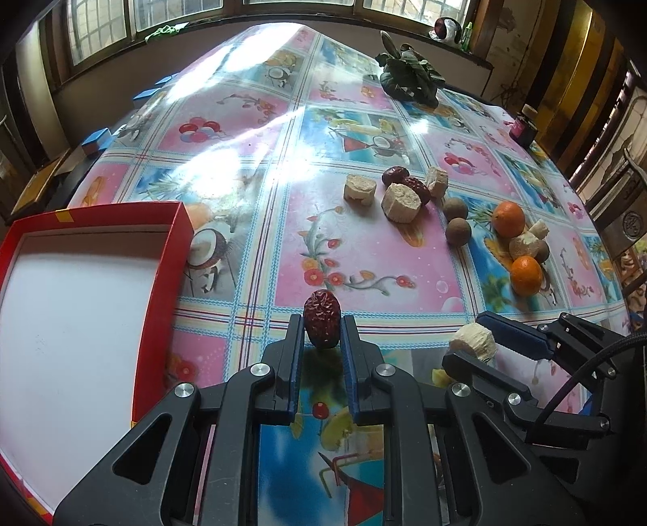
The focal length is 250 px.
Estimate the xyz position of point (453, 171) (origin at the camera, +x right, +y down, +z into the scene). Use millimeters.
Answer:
(146, -102, 233)

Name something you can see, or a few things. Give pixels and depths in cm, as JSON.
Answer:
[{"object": "tablecloth", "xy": [364, 243], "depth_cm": 17.1}, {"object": "red date", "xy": [322, 324], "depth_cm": 11.5}, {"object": "red box", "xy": [162, 283], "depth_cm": 11.0}]

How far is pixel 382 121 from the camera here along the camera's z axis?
0.275 meters

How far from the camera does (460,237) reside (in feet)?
0.546

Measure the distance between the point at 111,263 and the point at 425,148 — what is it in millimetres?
325

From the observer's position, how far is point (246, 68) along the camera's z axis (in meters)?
0.260

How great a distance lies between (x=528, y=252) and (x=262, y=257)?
217mm

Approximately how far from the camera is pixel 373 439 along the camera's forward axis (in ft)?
0.346

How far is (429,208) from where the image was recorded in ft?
0.647

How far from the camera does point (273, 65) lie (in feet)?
0.919

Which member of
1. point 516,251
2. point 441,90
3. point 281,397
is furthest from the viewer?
point 441,90

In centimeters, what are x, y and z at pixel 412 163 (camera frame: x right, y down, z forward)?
(9.5, -10.4, 22.9)

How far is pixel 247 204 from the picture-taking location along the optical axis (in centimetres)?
18.0

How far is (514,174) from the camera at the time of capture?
0.264m

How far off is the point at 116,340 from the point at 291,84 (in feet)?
1.172

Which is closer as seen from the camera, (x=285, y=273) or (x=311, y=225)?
(x=285, y=273)

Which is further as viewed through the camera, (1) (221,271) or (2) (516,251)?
(2) (516,251)
